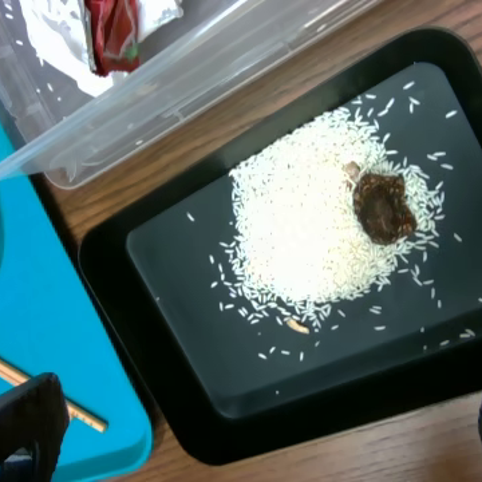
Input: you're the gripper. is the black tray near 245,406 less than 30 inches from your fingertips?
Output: Yes.
